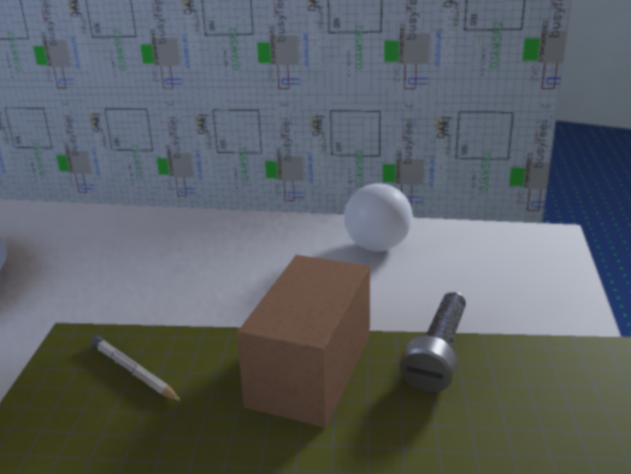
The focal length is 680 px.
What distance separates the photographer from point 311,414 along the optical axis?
47.0 centimetres

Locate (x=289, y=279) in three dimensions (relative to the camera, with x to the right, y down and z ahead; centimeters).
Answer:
(-2.0, 3.2, 51.8)

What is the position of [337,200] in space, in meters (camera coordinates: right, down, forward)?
(0.035, -0.057, 1.080)

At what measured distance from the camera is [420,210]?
106.4cm

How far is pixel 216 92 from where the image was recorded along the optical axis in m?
1.03

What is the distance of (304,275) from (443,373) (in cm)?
12.3

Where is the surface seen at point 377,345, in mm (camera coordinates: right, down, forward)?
(49, 87, 553)

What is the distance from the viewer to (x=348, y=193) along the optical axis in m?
1.07

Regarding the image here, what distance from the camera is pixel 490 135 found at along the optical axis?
0.99m

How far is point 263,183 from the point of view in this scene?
3.570ft

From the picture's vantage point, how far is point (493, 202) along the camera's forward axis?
3.408 ft

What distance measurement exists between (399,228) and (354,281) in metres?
0.16

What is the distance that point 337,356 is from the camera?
18.76 inches

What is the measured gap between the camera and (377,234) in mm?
654
